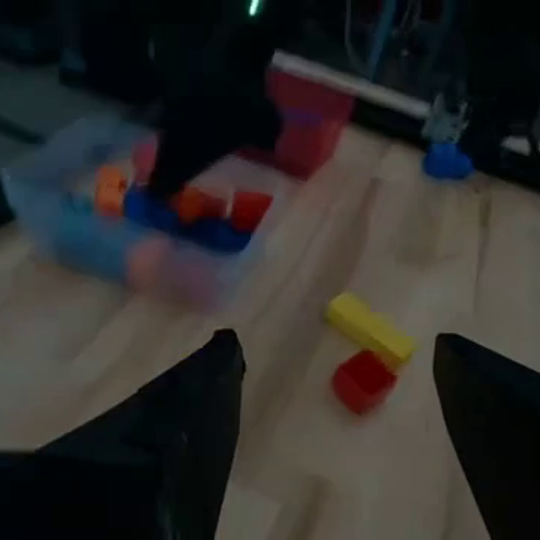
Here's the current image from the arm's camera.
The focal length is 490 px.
### how much sideways and how much vertical for the gripper to target the small red block at 363,380
(in inches)
1.2 in to the right, 4.8 in down

### How far does the arm still need to advance before the fingertips are even with the small red block at 363,380 (inches)?
About 7.3 in

